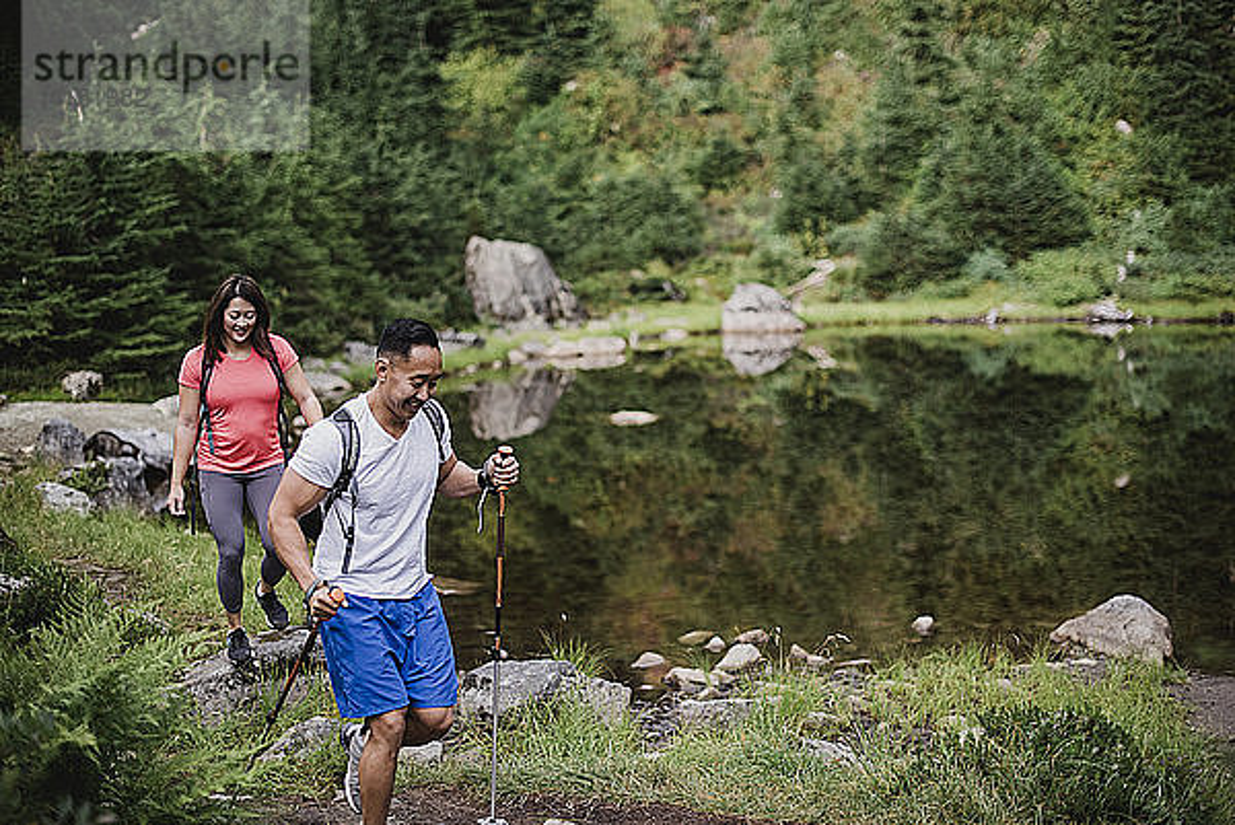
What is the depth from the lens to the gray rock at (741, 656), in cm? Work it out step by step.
Edges: (715, 669), (759, 650)
Real size across the line of sight ~ 31.7 cm
Size in the image = sqrt((759 - 715)**2 + (669 - 650)**2) = 48 px
Focal length ~ 1290 px
Depth = focal length * real size / size in the image = 1290 * 31.7 / 48 = 851.9 cm
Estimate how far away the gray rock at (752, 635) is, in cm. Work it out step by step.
Edges: (735, 636), (770, 636)
Real size across the line of sight ~ 24.0 cm
Size in the image = 770 - 735 = 35 px
Depth = focal length * real size / size in the image = 1290 * 24.0 / 35 = 884.6 cm
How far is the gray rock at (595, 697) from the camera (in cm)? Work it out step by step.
Edges: (568, 691), (629, 707)
Real size across the line of sight ~ 32.7 cm
Size in the image = sqrt((629 - 568)**2 + (707 - 691)**2) = 63 px
Depth = focal length * real size / size in the image = 1290 * 32.7 / 63 = 669.6 cm
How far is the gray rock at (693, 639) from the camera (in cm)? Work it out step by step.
Edges: (677, 640), (714, 635)
Real size across the line of sight ~ 26.8 cm
Size in the image = sqrt((714 - 677)**2 + (640 - 635)**2) = 37 px
Depth = focal length * real size / size in the image = 1290 * 26.8 / 37 = 934.4 cm
